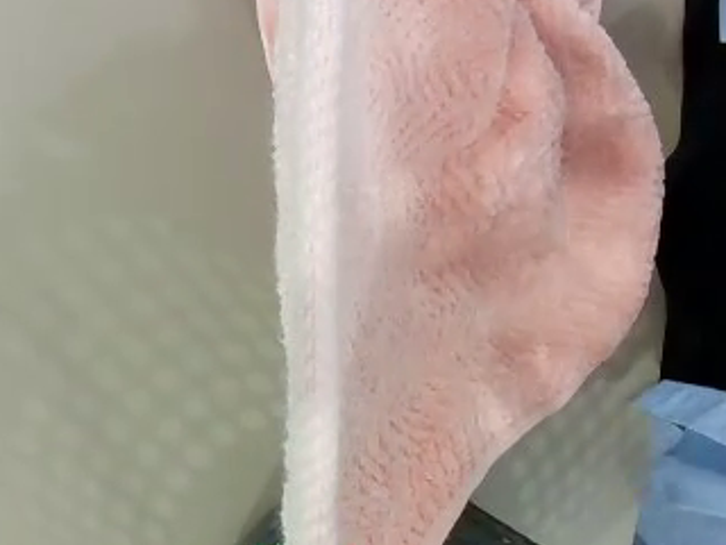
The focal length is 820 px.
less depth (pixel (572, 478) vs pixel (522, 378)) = pixel (522, 378)
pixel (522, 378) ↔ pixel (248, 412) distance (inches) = 6.4
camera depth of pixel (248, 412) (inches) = 19.0
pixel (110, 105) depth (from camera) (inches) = 17.4
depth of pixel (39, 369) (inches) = 17.6
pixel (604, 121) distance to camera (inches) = 17.8
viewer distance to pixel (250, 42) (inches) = 18.0
